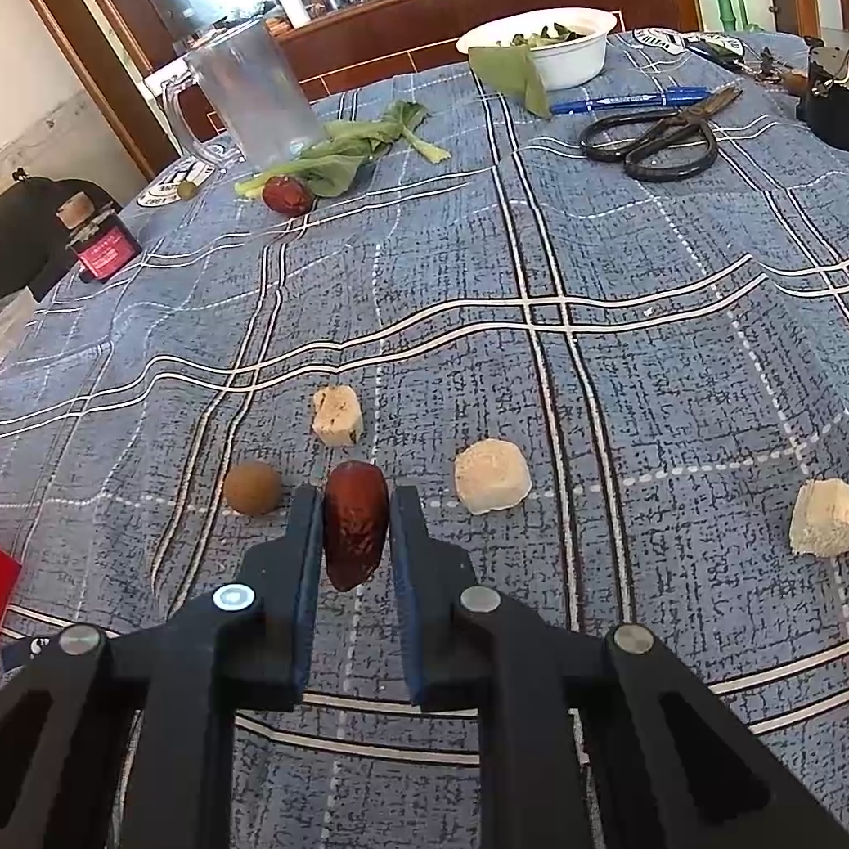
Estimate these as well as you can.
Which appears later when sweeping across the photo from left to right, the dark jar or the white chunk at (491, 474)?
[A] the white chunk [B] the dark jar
A

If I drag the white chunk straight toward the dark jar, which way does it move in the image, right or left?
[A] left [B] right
A

